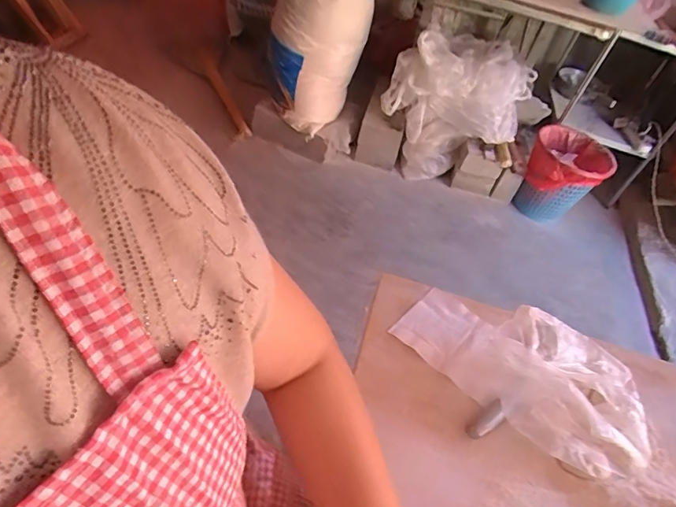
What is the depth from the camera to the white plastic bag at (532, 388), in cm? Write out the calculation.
Opposite edges: (425, 295), (650, 459)
Actual size parallel to the image plane ≈ 32.3 cm
Apparent size = √((650 - 425)² + (459 - 295)²) = 278 px
Focal length ≈ 440 px
Depth = focal length × actual size / apparent size = 440 × 32.3 / 278 = 51.1 cm
